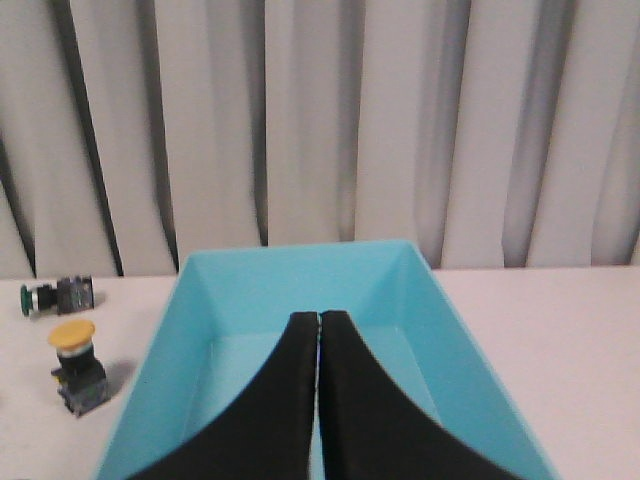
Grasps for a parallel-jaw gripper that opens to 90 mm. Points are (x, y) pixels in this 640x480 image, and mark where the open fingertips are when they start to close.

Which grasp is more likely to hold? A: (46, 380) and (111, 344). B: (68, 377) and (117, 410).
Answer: A

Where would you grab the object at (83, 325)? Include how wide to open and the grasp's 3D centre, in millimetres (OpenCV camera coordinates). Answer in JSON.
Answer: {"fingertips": [[47, 369], [106, 349]], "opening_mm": 48, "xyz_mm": [-210, 116, 438]}

